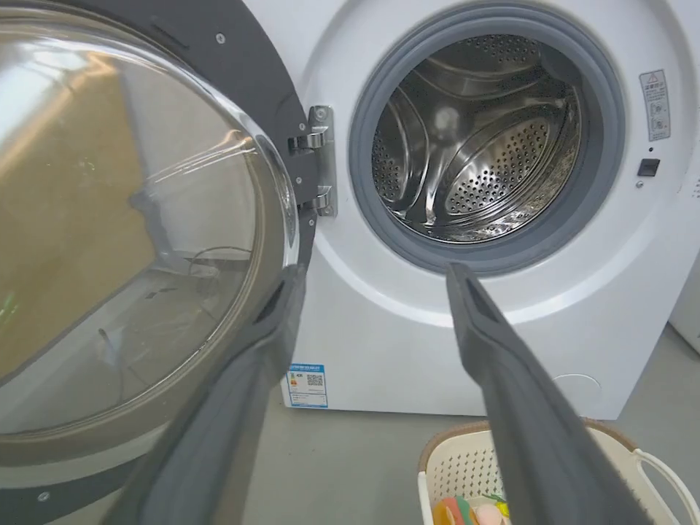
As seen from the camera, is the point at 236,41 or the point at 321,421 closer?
the point at 236,41

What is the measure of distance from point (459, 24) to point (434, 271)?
0.31 metres

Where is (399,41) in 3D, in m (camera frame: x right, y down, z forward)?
(0.055, -0.248, 0.386)

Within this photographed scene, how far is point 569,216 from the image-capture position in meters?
0.45

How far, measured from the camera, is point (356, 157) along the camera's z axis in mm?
450

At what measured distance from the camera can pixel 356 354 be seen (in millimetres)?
583

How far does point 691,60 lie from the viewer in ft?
1.07

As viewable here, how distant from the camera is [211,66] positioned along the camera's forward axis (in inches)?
11.26

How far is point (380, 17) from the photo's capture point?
37.3 centimetres

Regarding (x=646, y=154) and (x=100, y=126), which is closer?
(x=100, y=126)

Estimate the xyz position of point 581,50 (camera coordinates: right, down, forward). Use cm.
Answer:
(25.0, -23.1, 35.1)

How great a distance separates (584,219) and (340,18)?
0.39 metres

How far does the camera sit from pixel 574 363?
1.766 feet

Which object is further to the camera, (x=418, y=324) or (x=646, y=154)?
(x=418, y=324)

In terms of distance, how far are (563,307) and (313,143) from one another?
1.359 ft

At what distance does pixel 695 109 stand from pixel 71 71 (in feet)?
1.90

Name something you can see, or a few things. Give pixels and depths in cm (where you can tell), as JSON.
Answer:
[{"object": "cream laundry basket", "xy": [621, 453]}, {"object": "washing machine door", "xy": [263, 86], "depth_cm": 32.9}]

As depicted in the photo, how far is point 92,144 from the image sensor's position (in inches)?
9.62
